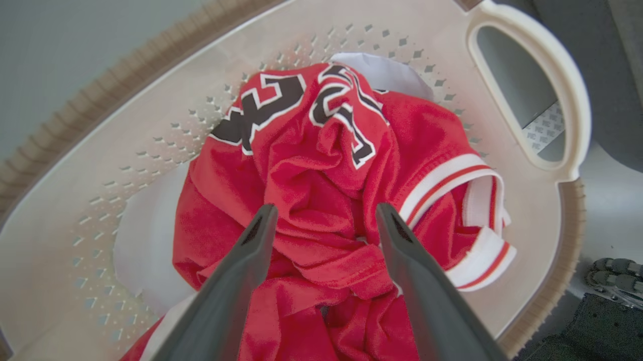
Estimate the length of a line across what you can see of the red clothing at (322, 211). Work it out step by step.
Actual span ≈ 22.1 cm
Opposite edges: (177, 211), (501, 211)
Apparent span = 501 - 177 = 324 px
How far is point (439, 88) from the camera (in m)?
0.172
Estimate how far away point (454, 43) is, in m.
0.142
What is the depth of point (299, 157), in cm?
13.7
